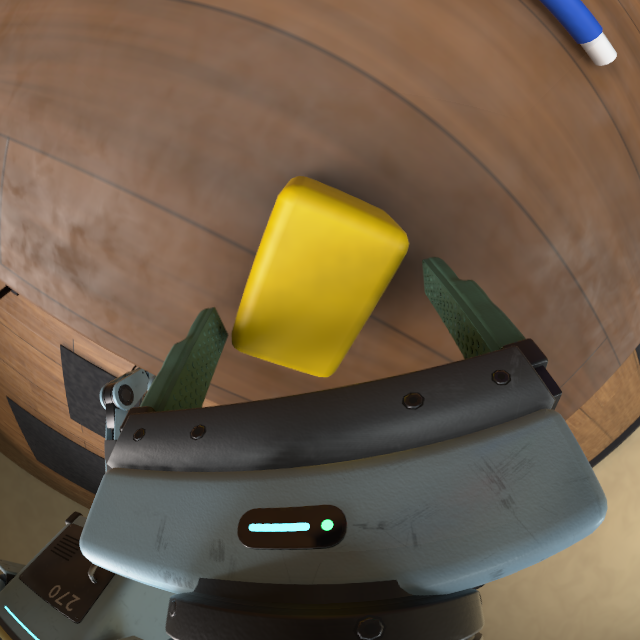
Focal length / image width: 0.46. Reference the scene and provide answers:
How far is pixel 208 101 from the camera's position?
118 mm

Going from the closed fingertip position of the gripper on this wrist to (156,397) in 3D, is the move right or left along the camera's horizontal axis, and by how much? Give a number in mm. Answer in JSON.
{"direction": "left", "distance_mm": 62}

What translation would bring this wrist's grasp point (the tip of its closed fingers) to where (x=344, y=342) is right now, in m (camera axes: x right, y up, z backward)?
(0.013, -0.022, 0.010)

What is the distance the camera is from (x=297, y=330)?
0.138 m

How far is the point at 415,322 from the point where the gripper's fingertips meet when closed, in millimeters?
81

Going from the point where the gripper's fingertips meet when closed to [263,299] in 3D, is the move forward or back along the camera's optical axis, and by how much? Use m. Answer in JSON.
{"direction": "back", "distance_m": 0.024}

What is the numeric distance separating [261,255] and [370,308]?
0.054 m

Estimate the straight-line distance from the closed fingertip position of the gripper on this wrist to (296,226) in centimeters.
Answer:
4.9

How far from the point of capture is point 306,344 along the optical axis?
143 millimetres

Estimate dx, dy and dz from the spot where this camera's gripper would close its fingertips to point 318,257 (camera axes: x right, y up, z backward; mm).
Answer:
(0, 14, 34)

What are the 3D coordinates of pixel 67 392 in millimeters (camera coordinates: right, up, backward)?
(-1673, -480, -1413)

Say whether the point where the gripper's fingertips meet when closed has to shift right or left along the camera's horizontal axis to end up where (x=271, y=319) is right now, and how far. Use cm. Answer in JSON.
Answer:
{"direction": "left", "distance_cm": 2.2}

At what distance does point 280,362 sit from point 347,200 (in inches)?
3.36

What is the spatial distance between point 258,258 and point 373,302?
0.054 meters

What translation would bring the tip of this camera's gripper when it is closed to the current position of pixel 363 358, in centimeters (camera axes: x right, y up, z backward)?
(3.3, -3.9, -6.1)

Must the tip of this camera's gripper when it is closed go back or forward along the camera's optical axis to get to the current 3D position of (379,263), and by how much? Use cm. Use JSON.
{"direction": "back", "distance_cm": 3.2}

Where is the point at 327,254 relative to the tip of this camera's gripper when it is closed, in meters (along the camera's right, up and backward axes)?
(0.004, 0.015, 0.035)

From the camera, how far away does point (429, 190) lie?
0.148 metres

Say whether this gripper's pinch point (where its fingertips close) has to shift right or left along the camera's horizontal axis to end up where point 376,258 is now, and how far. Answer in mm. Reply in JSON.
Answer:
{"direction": "right", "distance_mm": 24}

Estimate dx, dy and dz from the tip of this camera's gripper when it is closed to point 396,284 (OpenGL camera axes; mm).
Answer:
(49, 11, -28)
